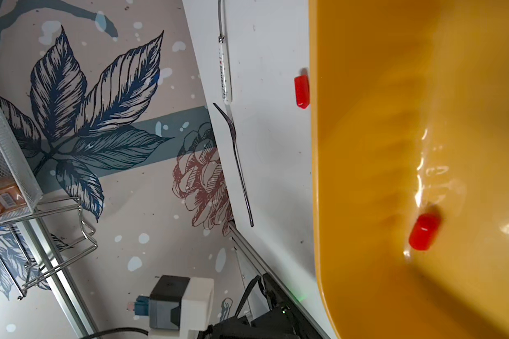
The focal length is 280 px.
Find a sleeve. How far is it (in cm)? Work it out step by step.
Pixel: (425, 231)
Opposite edges: (416, 250), (436, 207)
Span in pixels = sqrt((436 - 416)^2 + (250 - 207)^2) = 47 px
Physical span ≈ 2.6 cm
Depth = focal length * physical span / span in pixels = 280 * 2.6 / 47 = 15.5 cm
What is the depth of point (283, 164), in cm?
31.2
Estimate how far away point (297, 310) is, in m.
0.405
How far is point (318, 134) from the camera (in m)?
0.123
